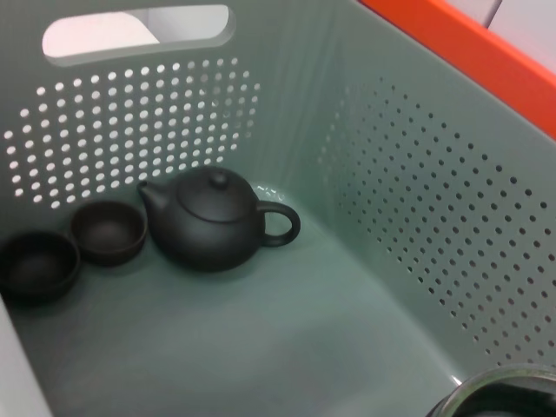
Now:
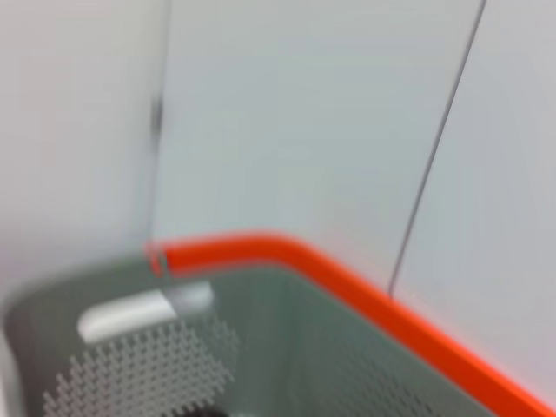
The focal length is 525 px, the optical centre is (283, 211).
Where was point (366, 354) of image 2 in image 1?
[430, 109]
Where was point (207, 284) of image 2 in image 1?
[219, 4]
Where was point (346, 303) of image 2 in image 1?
[411, 40]
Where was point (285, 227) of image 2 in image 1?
out of view
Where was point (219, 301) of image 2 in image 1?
[235, 34]
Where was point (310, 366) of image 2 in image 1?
[348, 129]
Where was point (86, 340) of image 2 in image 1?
[53, 65]
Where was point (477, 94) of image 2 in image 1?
out of view
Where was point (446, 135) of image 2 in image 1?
out of view
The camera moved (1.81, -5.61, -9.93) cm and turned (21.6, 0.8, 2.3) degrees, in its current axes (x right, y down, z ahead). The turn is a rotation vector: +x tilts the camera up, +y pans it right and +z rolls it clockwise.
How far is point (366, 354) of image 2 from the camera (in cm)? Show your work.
In image 1: (430, 109)
Lens distortion: small
Corrected for the turn = (430, 109) rotated by (-21.6, -0.8, -2.3) degrees = (421, 304)
Shift in x = 421 - 366 = 55 px
Pixels from centre = 421 - 283 = 138 px
Depth = (focal length * move right - pixels from centre * move ahead) / shift = (525 * 1.81 - 138 * (-9.93)) / 55 = (950.25 - (-1370.34)) / 55 = 2320.59 / 55 = 42.2 cm
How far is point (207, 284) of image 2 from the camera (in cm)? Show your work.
In image 1: (219, 4)
Lens distortion: small
Corrected for the turn = (219, 4) rotated by (-21.6, -0.8, -2.3) degrees = (212, 214)
Shift in y = 214 - 284 = -70 px
Pixels from centre = 214 - 211 = 3 px
Depth = (focal length * move down - pixels from centre * move ahead) / shift = (525 * (-5.61) - 3 * (-9.93)) / (-70) = (-2945.25 - (-29.79)) / (-70) = -2915.46 / (-70) = 41.6 cm
